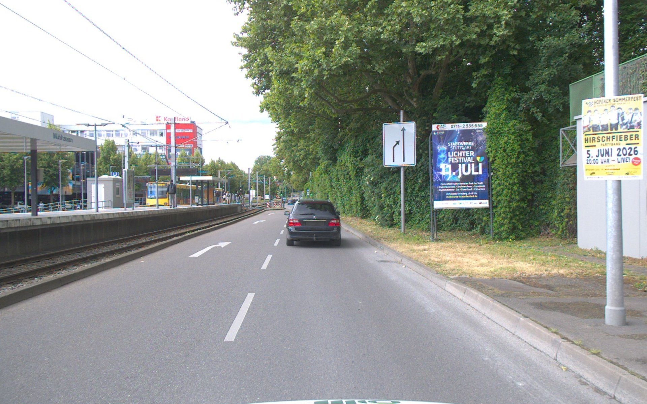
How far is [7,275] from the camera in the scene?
12.5 metres

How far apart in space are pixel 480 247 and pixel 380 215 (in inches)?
401

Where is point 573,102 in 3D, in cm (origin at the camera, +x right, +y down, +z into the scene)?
(722, -271, 1606)

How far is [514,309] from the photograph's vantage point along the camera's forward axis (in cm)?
670

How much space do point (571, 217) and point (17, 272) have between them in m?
15.3

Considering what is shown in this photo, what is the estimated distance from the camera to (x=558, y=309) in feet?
21.7

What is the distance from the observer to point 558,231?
16906 mm

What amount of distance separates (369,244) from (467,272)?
857 cm

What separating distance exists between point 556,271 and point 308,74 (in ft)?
41.3

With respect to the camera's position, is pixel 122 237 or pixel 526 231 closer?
pixel 526 231

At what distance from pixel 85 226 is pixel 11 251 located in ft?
17.1

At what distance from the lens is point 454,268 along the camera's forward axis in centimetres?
1070

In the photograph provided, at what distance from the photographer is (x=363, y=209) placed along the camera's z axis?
33.3 m

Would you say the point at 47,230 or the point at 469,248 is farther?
the point at 47,230

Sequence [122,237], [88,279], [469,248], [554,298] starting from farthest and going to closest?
1. [122,237]
2. [469,248]
3. [88,279]
4. [554,298]

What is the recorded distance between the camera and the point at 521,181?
17695mm

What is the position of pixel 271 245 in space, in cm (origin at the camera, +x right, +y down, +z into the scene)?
(-188, 145, 1787)

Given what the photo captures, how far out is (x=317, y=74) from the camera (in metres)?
17.5

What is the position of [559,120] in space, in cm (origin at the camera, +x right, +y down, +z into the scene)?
(891, -290, 2099)

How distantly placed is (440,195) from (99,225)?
45.7ft

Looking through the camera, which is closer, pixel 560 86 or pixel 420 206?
pixel 560 86

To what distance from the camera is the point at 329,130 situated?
4028 cm

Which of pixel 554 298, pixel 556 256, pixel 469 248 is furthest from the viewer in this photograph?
pixel 469 248
